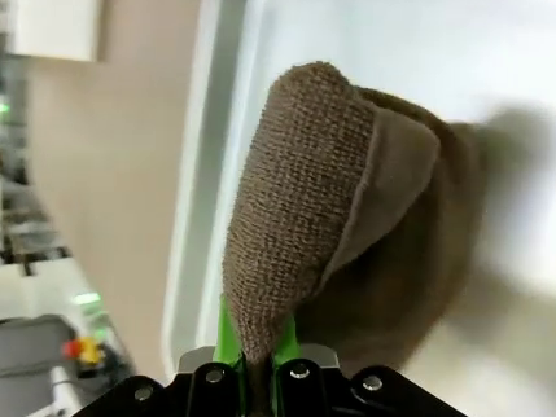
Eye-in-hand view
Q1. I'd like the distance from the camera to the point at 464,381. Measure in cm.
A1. 22.4 centimeters.

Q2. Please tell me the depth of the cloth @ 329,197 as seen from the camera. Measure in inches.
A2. Close to 4.1 inches.

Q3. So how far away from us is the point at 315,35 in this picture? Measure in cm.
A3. The depth is 29.0 centimeters.

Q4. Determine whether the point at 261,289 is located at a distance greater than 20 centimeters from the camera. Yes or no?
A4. no

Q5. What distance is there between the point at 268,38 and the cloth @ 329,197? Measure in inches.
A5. About 10.0 inches apart.

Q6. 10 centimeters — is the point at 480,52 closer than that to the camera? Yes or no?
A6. no

